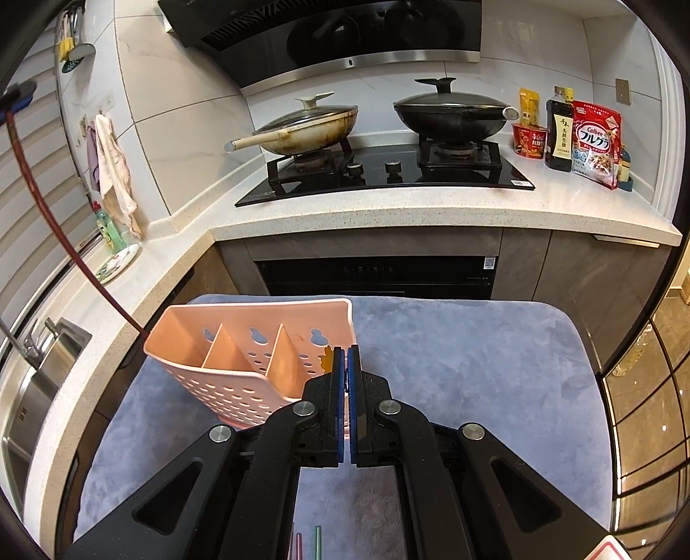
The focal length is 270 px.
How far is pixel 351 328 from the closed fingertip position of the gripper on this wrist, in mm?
64

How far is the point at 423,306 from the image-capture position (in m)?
0.367

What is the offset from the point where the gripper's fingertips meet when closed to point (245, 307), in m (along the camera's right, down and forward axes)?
(-0.085, -0.022, 0.083)

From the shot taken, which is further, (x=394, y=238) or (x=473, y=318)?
(x=394, y=238)

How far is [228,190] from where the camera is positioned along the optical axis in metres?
0.833

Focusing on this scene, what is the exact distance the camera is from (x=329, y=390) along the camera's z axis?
9.3 cm

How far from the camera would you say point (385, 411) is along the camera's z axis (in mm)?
77

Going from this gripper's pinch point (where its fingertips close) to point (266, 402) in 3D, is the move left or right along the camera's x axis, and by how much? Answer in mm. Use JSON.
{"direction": "left", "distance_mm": 64}

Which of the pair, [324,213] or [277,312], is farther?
[324,213]

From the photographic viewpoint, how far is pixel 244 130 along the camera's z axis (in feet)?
2.920

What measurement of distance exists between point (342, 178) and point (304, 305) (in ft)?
1.755

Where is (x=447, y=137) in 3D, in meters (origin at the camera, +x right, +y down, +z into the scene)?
(0.250, -0.377, 0.550)

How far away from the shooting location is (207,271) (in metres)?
0.615

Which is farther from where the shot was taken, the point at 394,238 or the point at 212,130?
the point at 212,130

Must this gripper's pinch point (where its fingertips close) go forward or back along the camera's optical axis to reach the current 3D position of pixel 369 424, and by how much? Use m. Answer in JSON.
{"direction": "back", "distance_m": 0.053}

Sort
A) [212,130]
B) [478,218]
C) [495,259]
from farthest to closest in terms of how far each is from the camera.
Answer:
[212,130] → [495,259] → [478,218]

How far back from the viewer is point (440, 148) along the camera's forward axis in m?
0.638

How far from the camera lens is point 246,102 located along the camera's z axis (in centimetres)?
86.4

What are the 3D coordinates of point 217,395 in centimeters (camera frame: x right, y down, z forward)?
(-11.0, 9.1, 19.7)

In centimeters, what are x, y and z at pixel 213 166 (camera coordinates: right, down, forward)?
(-45.4, -41.7, 75.8)

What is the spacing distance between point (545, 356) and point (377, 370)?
21.9cm

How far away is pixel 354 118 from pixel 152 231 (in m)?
0.698

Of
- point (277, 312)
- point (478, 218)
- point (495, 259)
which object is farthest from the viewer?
point (495, 259)

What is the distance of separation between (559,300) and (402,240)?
0.456m

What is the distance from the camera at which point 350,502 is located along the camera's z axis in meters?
0.194

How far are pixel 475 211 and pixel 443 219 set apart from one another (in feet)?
0.218

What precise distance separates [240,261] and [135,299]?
0.307 meters
